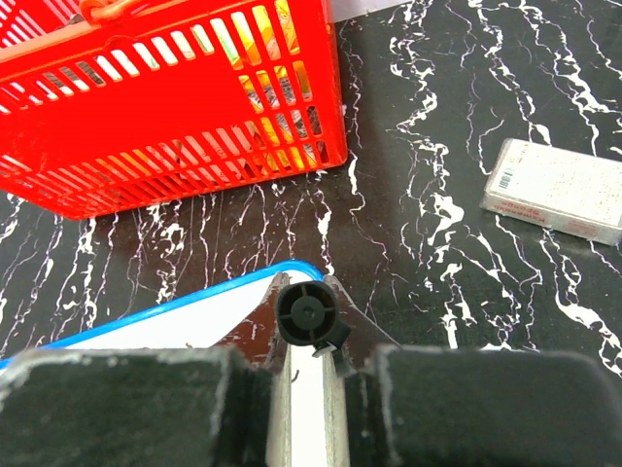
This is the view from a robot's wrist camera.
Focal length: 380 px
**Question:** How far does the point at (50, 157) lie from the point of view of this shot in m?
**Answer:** 0.376 m

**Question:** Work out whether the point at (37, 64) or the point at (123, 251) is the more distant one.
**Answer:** the point at (123, 251)

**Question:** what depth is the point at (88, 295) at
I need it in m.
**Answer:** 0.449 m

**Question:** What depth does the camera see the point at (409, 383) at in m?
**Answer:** 0.034 m

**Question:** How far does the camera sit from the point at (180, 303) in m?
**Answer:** 0.236 m

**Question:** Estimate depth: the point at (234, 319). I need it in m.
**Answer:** 0.233 m

